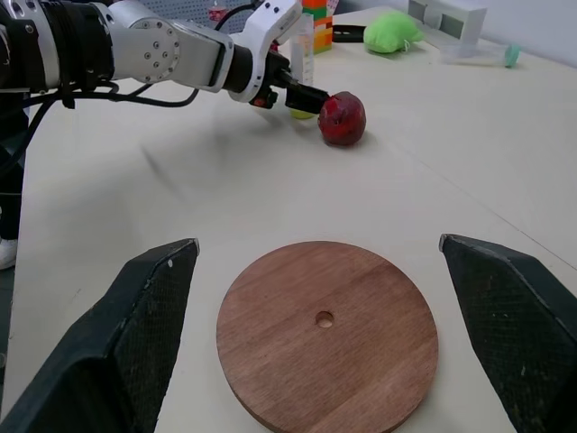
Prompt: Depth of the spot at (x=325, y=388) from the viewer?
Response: 20.5 cm.

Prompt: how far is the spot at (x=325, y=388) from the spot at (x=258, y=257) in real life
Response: 12.0 cm.

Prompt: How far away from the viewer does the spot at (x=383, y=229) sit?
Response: 31.8 cm.

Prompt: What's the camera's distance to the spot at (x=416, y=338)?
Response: 22.3 cm.

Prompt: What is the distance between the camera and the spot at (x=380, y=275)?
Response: 26.0 cm.

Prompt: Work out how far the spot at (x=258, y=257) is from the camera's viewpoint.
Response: 29.5 cm.

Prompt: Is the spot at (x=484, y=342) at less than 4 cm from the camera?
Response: No.

